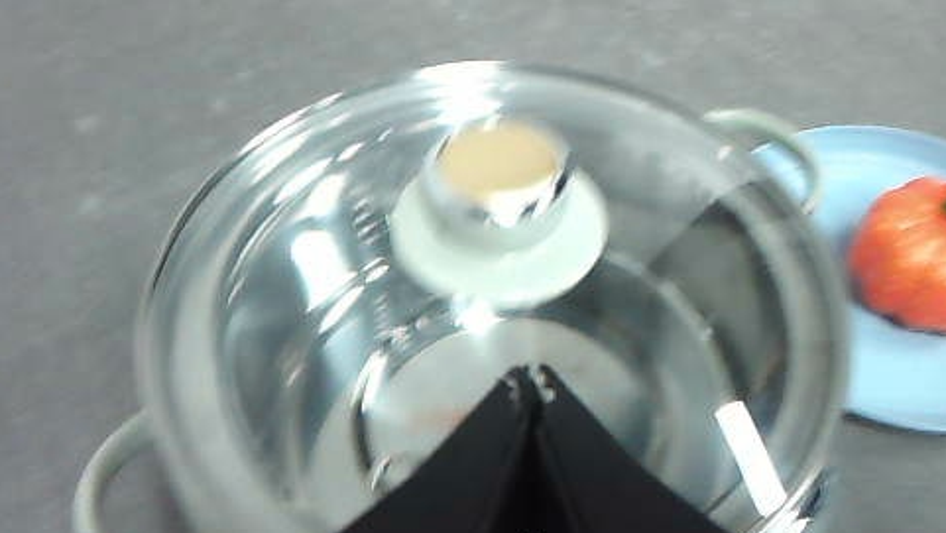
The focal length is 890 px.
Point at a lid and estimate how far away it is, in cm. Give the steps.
Location: (447, 225)
Edge pixels: (143, 320), (839, 297)
Size in pixels = sqrt((839 - 143)^2 + (320 - 297)^2) = 696 px
Physical size: about 24.1 cm
Depth = focal length * physical size / size in pixels = 890 * 24.1 / 696 = 30.8 cm
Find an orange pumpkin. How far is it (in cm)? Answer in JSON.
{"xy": [941, 254], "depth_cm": 42.6}
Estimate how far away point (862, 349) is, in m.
0.456
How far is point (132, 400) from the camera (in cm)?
44.4
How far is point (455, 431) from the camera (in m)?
0.108
